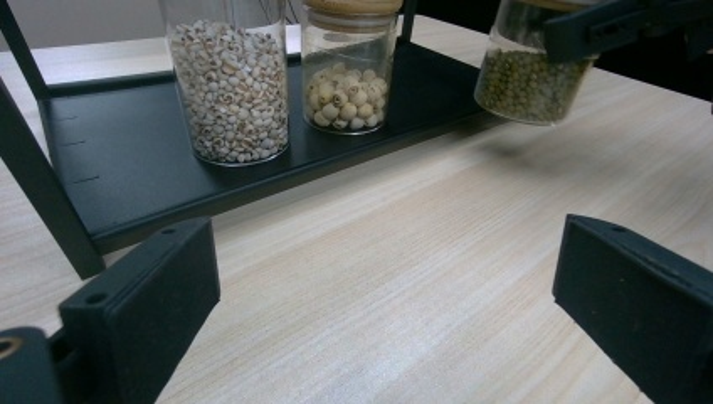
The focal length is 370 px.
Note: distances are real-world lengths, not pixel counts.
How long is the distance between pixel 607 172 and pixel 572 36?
114 millimetres

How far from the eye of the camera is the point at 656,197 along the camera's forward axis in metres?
0.256

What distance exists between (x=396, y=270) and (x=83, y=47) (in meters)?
0.472

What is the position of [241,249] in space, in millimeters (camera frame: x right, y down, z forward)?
(-59, 24, 186)

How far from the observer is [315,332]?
0.153 metres

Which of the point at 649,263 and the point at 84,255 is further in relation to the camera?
the point at 84,255

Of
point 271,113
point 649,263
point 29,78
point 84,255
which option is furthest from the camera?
point 29,78

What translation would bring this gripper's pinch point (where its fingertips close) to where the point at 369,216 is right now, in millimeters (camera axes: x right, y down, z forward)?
(-2, 1, 102)

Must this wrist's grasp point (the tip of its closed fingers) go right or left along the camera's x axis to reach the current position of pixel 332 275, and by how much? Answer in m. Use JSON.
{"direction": "left", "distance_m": 0.022}

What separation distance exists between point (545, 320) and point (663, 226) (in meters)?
0.132

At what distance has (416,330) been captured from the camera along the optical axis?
157 millimetres

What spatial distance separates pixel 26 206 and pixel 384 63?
235 millimetres

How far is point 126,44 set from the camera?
0.449 m

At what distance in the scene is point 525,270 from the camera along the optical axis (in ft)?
0.623

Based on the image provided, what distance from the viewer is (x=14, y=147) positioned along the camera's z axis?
12.6 centimetres

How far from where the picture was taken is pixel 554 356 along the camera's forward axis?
5.99 inches

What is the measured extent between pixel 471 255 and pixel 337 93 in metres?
0.145

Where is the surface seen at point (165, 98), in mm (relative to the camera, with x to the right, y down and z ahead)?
(-158, -86, 300)

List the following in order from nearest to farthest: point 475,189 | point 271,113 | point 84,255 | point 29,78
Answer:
point 84,255, point 271,113, point 475,189, point 29,78

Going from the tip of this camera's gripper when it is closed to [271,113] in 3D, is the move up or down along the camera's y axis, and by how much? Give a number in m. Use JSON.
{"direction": "up", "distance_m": 0.061}

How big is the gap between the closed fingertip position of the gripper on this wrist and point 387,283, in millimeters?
70

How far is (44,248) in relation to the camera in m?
0.178

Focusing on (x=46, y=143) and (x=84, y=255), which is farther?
(x=46, y=143)

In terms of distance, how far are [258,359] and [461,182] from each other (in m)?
0.173

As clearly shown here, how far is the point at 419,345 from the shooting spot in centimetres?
15.1

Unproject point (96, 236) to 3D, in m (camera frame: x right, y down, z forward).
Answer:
(-0.119, 0.016, 0.165)
